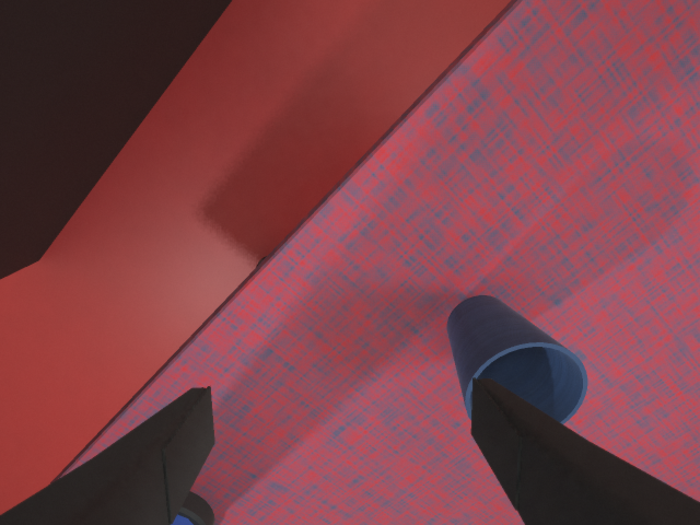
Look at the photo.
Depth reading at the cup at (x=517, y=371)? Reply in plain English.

11.4 inches.

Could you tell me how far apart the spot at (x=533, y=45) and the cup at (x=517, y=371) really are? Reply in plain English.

That's roughly 9.0 inches.

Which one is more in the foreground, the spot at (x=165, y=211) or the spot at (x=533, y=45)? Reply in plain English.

The spot at (x=533, y=45) is the nearer one.

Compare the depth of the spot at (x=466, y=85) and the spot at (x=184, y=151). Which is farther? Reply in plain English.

The spot at (x=184, y=151) is deeper.

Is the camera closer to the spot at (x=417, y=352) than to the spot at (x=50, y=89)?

Yes

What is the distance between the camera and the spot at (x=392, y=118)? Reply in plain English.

Estimated at 34.5 inches.

